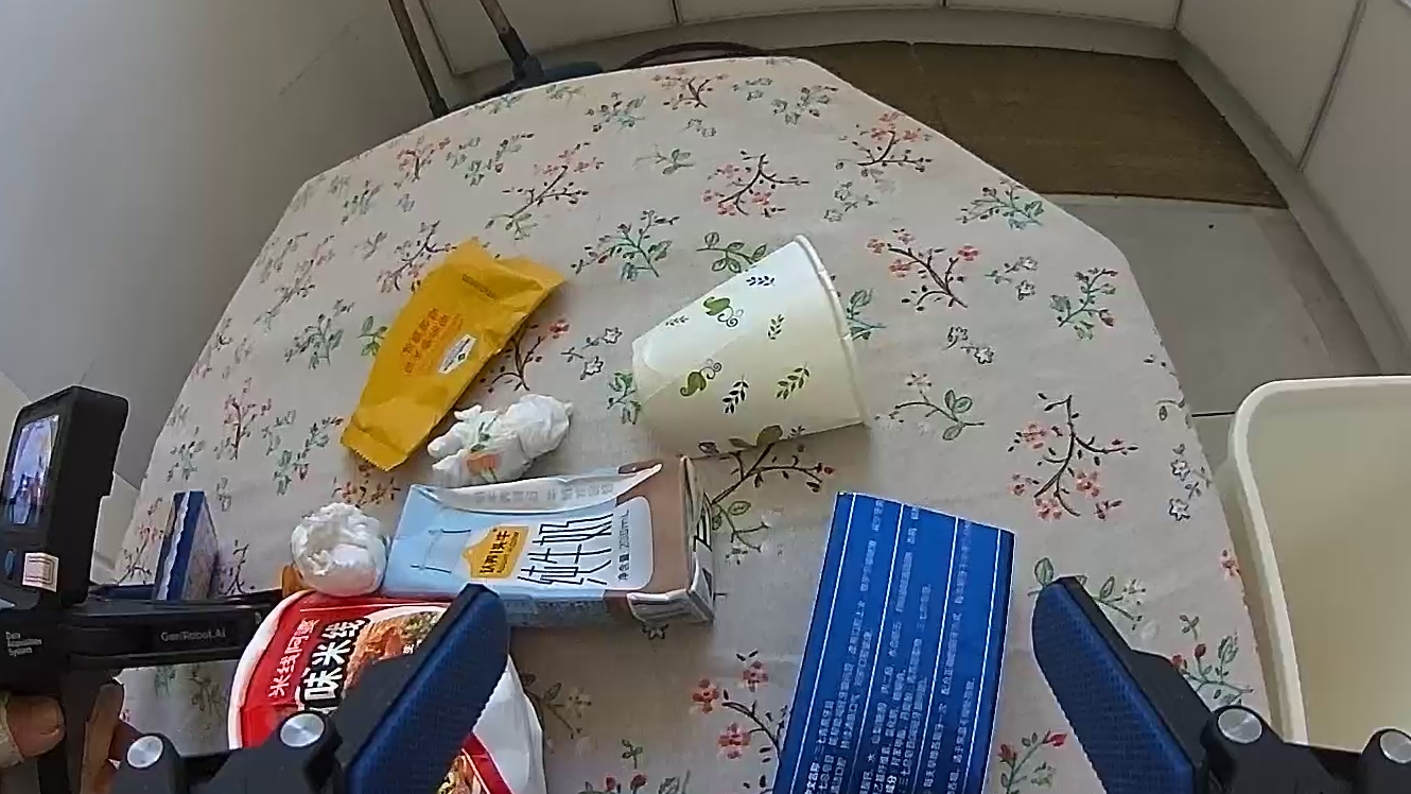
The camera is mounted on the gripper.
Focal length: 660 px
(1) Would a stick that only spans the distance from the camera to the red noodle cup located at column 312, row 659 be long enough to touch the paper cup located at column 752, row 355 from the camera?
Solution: no
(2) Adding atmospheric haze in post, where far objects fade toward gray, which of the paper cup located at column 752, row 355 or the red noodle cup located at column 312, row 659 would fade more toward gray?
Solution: the paper cup
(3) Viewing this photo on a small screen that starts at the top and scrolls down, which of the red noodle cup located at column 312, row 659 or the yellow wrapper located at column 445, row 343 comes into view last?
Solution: the red noodle cup
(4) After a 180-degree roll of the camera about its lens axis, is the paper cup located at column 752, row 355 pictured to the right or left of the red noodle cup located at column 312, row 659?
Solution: left
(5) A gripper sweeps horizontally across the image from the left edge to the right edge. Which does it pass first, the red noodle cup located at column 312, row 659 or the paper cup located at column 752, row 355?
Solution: the red noodle cup
